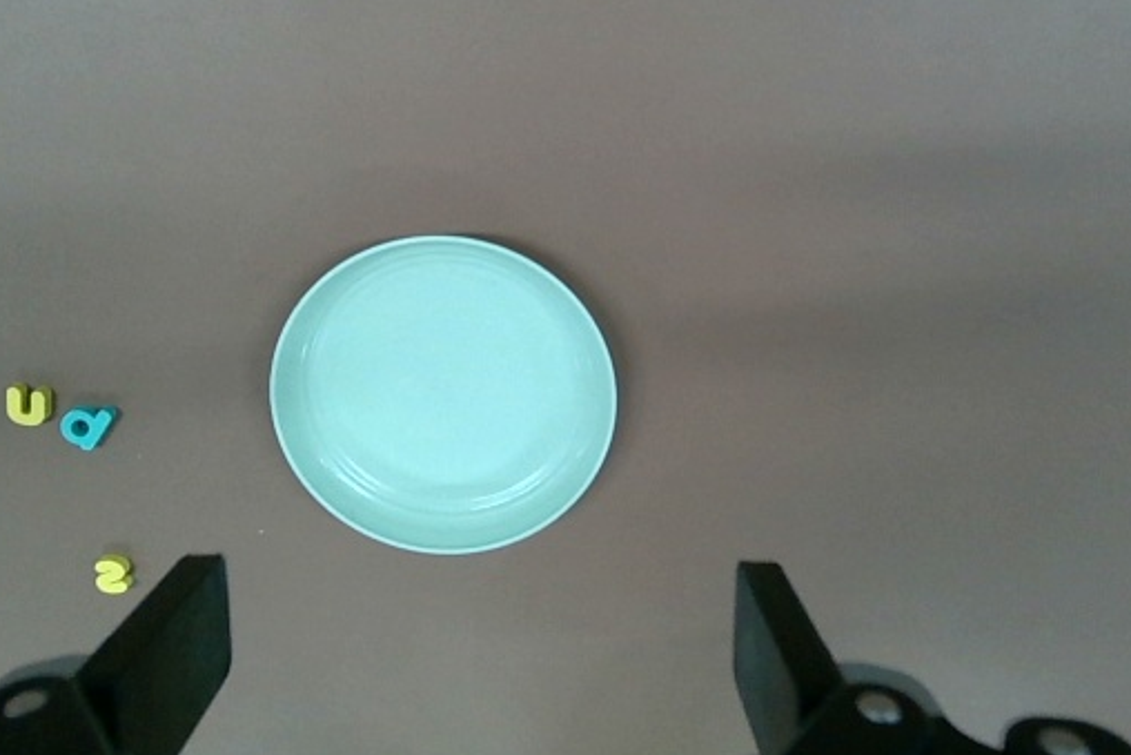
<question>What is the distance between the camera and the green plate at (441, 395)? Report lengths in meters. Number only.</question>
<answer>0.51</answer>
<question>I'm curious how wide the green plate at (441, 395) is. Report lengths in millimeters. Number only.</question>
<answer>199</answer>
